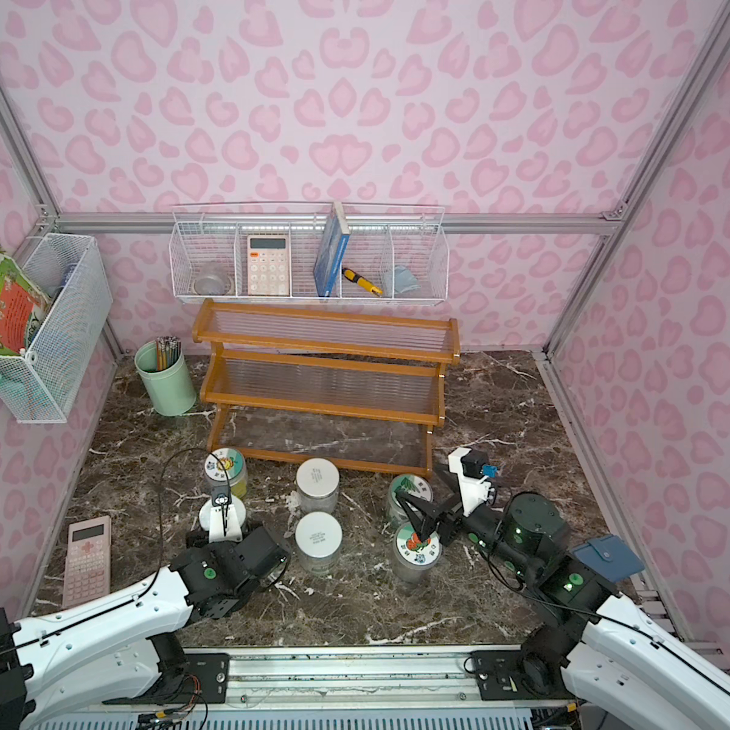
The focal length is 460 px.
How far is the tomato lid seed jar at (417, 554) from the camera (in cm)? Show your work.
Edges: (395, 551), (439, 557)
True size: about 7.8 cm
Apparent size = sqrt((439 - 395)^2 + (557 - 551)^2) = 44 px
Depth = focal length * true size / apparent size = 460 * 7.8 / 44 = 81.5 cm
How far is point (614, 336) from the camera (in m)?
1.03
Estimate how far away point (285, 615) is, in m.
0.81
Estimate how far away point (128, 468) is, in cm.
101.4
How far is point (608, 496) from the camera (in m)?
0.98
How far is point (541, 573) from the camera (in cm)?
57.4
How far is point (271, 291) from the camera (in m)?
0.97
